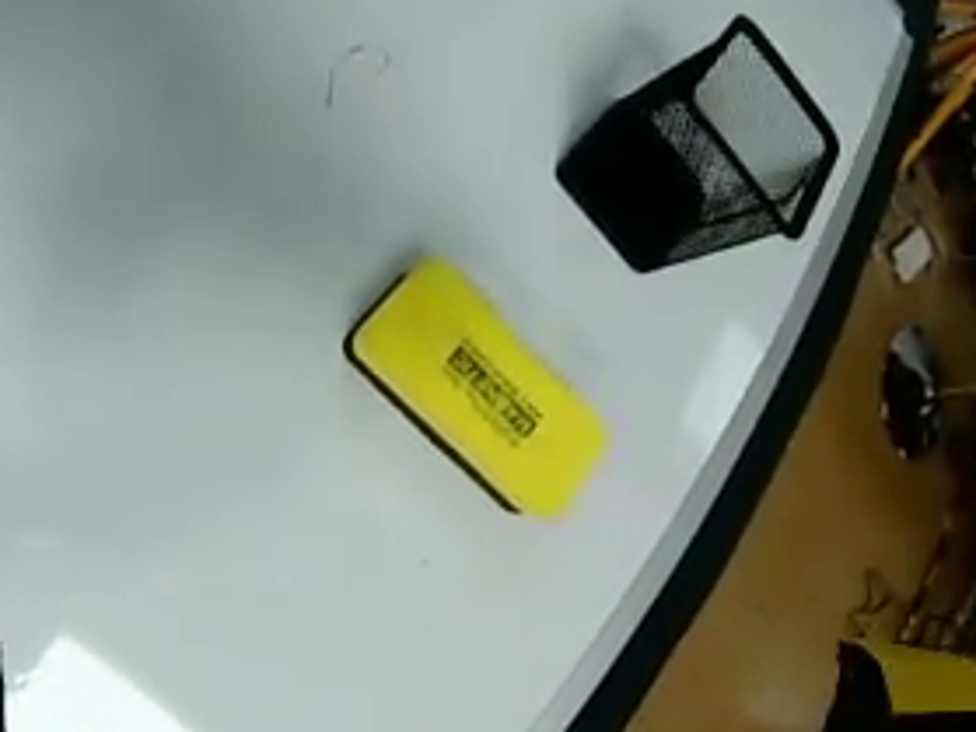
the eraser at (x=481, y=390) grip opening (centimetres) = 5.4
